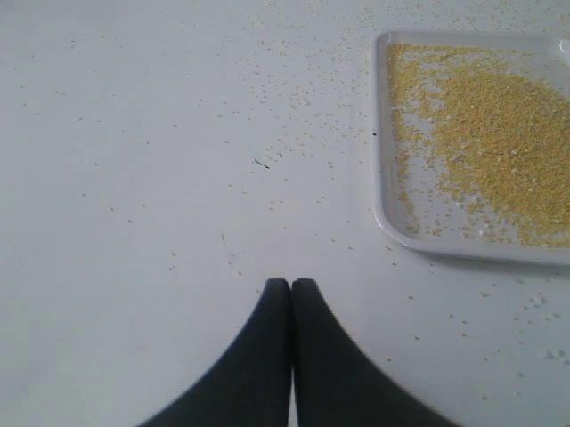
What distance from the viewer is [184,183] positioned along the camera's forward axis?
1.020 feet

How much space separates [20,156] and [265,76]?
0.687 ft

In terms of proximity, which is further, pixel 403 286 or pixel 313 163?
pixel 313 163

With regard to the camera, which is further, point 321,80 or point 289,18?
point 289,18

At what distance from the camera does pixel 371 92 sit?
36.8 centimetres

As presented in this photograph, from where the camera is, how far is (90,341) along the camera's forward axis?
0.232 meters

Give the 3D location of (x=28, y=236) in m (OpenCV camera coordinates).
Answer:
(-0.161, 0.027, 0.281)

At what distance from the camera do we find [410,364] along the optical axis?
0.726ft

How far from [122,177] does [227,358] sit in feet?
0.865

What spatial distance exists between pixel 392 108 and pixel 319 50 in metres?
0.116

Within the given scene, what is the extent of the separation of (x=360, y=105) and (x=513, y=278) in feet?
0.593

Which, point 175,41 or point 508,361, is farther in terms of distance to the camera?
point 175,41

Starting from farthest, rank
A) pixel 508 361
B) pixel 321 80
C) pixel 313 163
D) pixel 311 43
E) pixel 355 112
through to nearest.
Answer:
1. pixel 311 43
2. pixel 321 80
3. pixel 355 112
4. pixel 313 163
5. pixel 508 361

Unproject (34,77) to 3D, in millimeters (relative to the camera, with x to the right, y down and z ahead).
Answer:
(-228, -106, 406)

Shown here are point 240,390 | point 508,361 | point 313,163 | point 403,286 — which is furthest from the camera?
point 313,163

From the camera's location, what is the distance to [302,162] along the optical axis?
1.065ft

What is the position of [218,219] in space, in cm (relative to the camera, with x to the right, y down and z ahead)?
(-4.3, 1.7, 28.8)

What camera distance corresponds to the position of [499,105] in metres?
0.352

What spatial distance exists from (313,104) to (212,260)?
17.1 cm

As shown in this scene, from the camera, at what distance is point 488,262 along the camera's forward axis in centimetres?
26.4

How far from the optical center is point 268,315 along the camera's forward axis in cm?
9.4

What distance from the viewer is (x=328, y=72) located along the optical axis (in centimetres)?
40.2

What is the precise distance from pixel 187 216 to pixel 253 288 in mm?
72
